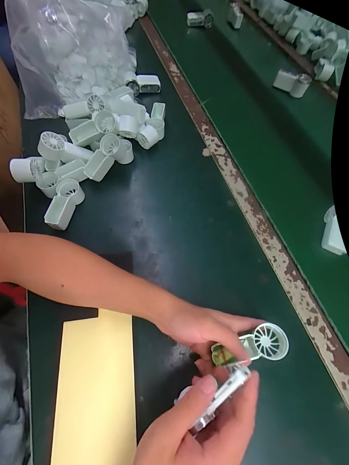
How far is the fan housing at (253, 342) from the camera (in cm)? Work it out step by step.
Opposite edges: (210, 349), (288, 339)
Physical span ≈ 10.0 cm
Apparent span = √((288 − 210)² + (349 − 339)²) = 79 px
Focal length ≈ 200 px
Distance = focal length × physical span / apparent span = 200 × 10.0 / 79 = 25.3 cm
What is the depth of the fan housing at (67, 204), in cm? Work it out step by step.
Opposite edges: (76, 180), (52, 228)
Physical span ≈ 9.9 cm
Apparent span = √((76 − 52)² + (228 − 180)²) = 54 px
Distance = focal length × physical span / apparent span = 200 × 9.9 / 54 = 36.7 cm
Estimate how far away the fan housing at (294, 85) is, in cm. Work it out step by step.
Opposite edges: (276, 74), (307, 89)
Physical span ≈ 10.1 cm
Apparent span = √((307 − 276)² + (89 − 74)²) = 34 px
Distance = focal length × physical span / apparent span = 200 × 10.1 / 34 = 59.4 cm
